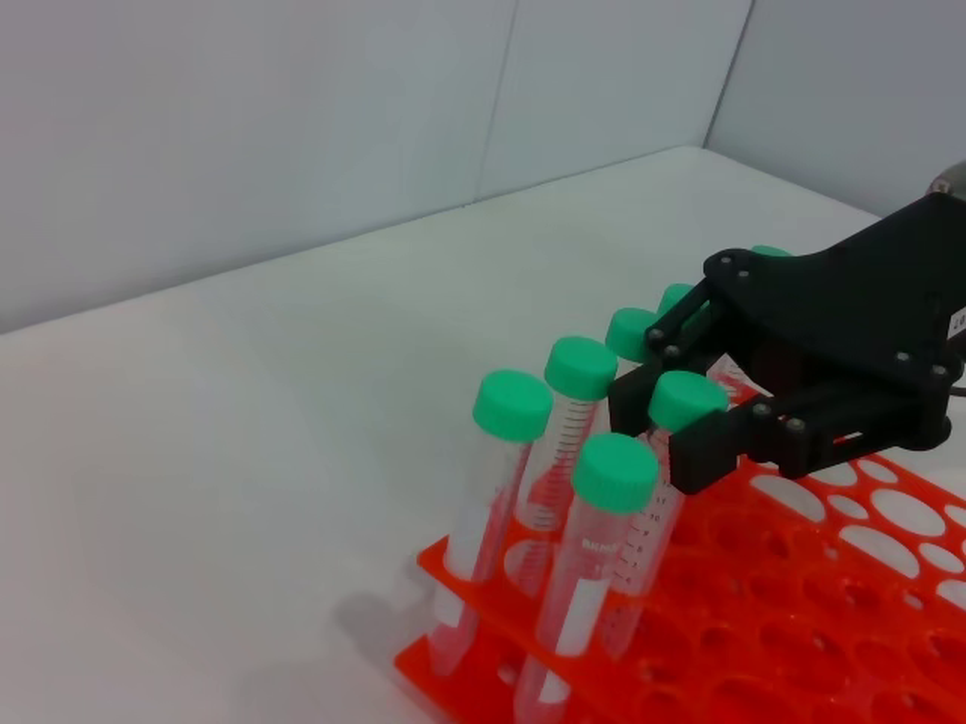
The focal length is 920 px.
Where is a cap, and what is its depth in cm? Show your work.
Position in the image: (687, 398)
Opposite edges: (649, 413), (713, 382)
Span in pixels = √((713 - 649)² + (413 - 382)²) = 71 px
True span ≈ 2.0 cm
Distance from the camera = focal length × true span / span in pixels = 920 × 2.0 / 71 = 25.9 cm
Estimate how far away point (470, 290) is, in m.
0.557
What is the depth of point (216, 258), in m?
0.510
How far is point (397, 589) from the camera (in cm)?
33.6
